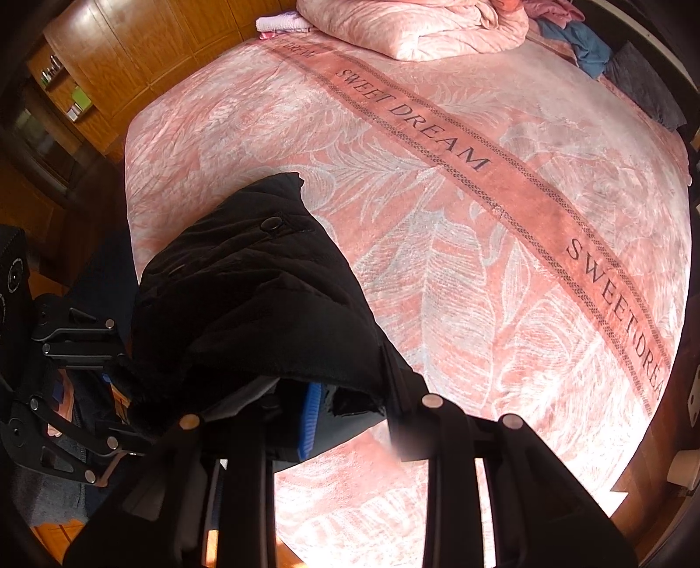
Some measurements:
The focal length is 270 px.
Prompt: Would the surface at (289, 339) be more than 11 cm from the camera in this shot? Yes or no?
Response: no

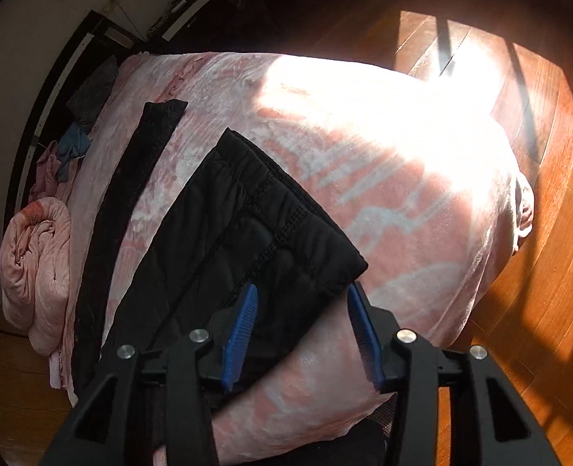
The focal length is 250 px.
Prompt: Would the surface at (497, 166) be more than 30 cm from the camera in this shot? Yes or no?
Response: no

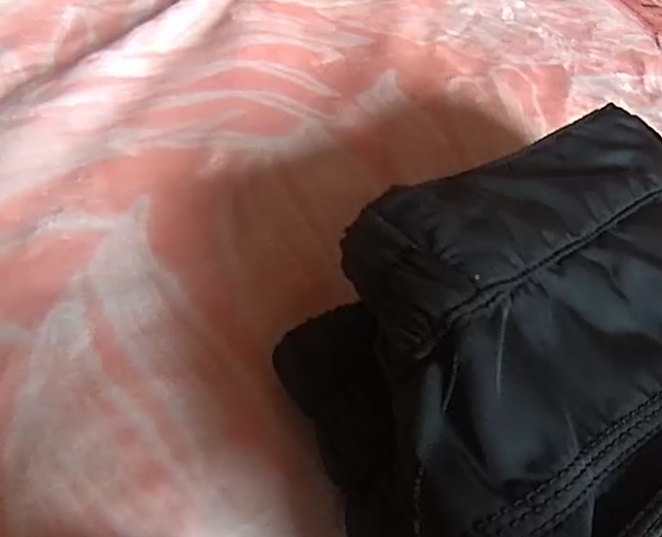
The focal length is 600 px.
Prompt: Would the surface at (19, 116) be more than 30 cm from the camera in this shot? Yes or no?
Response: no

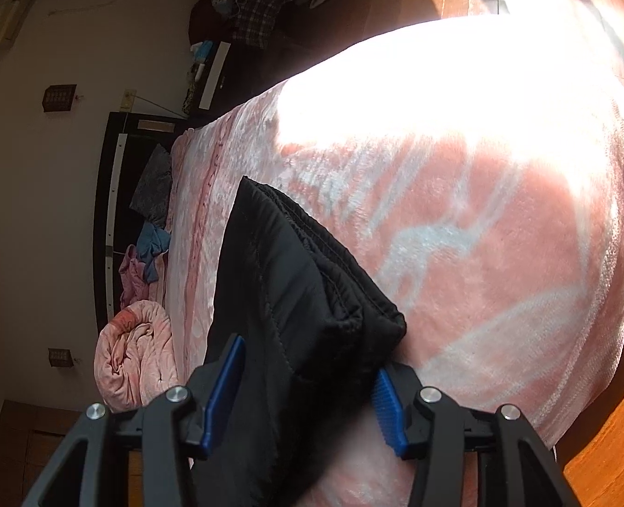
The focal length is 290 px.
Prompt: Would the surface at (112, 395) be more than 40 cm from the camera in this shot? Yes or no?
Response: yes

